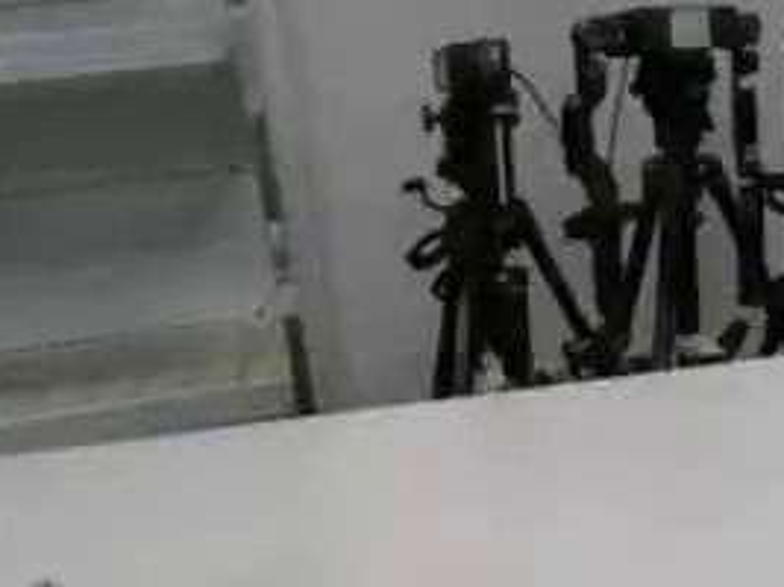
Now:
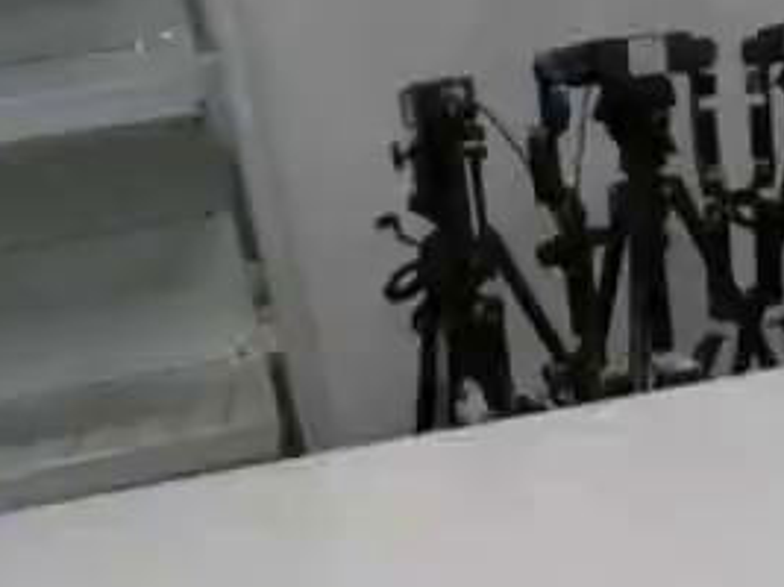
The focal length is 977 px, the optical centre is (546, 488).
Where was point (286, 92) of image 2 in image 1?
[320, 49]
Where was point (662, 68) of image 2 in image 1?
[704, 43]
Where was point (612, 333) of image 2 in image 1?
[637, 311]
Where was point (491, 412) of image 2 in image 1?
[510, 383]
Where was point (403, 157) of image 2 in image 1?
[434, 119]
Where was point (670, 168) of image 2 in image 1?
[707, 147]
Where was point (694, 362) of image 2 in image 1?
[719, 347]
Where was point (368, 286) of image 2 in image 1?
[391, 255]
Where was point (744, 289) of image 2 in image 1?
[775, 275]
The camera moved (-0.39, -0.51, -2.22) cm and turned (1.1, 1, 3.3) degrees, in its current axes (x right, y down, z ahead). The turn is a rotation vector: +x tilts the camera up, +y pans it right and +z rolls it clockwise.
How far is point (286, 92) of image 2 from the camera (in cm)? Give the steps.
Match in image 1: (320, 49)
Lens distortion: small
Corrected for the turn = (320, 49) rotated by (-1.1, -1, -3.3) degrees = (280, 84)
Disparity in y = 84 - 92 = -8 px, too small to triangulate
Estimated depth ≈ 150.7 cm
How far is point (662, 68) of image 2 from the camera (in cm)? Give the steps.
Match in image 1: (704, 43)
Lens distortion: small
Corrected for the turn = (704, 43) rotated by (-1.1, -1, -3.3) degrees = (660, 59)
Disparity in y = 59 - 68 = -9 px, too small to triangulate
Estimated depth ≈ 124.0 cm
